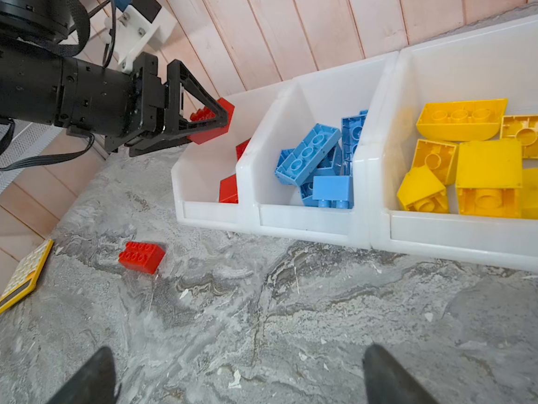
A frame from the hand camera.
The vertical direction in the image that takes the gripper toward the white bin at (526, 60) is up.
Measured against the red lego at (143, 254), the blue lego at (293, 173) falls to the right in the image.
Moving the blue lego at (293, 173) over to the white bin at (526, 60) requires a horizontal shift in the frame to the right.
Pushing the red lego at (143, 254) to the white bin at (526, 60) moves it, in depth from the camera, closer
